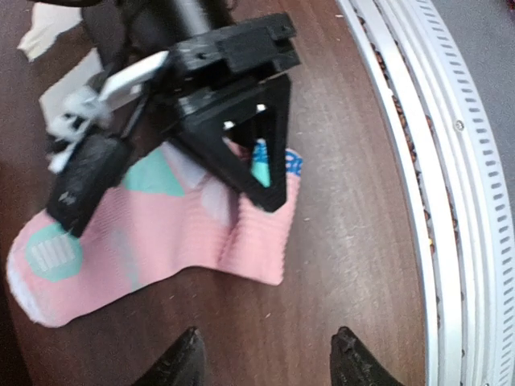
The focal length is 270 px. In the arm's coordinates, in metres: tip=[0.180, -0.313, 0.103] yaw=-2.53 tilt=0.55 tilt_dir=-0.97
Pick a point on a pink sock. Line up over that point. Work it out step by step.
Pink sock: pixel (172, 219)
Spot straight below the gripper: (266, 292)
Error right in the picture ≈ -0.066 m
Error up in the picture ≈ 0.052 m
Picture right, in the arm's axes = (cos(yaw), sin(yaw)) = (cos(-2.53), sin(-2.53)) = (-0.819, -0.574)
Picture up, in the arm's axes = (-sin(yaw), cos(yaw)) = (0.574, -0.819)
Move = error right × picture right + error up × picture up = -0.066 × (-0.819, -0.574) + 0.052 × (0.574, -0.819) = (0.084, -0.005) m
Target = tip + move = (0.180, -0.313) + (0.084, -0.005) = (0.264, -0.318) m
Length of the move = √(0.084² + (-0.005)²) = 0.084 m
Lined up to begin with (within 0.02 m)? 0.084 ≥ 0.02, so no
